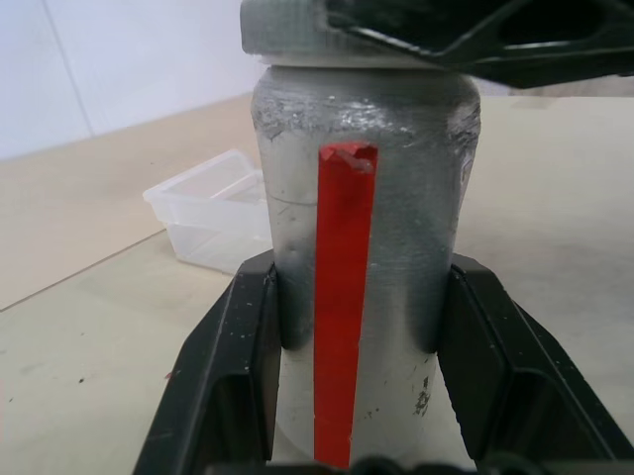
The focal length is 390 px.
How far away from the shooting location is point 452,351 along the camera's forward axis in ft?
0.266

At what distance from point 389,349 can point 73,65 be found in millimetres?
633

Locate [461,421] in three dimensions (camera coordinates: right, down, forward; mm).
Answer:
(28, 36, 77)

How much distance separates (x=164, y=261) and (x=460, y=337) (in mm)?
215

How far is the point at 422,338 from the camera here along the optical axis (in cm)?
8.2

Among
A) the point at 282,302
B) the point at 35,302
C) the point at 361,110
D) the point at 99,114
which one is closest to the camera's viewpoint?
the point at 361,110

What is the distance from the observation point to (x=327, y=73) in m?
0.062

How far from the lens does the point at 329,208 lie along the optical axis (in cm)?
6.4

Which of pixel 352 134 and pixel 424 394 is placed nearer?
pixel 352 134

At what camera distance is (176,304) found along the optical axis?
0.679 ft

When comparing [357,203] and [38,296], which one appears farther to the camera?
[38,296]

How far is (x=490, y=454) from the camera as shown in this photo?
6.9 centimetres

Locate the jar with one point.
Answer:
(361,297)

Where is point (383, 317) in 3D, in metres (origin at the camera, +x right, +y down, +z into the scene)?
(0.013, 0.015, 0.074)

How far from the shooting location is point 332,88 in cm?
6.1

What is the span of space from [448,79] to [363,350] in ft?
0.168

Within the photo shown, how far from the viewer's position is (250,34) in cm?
6.4
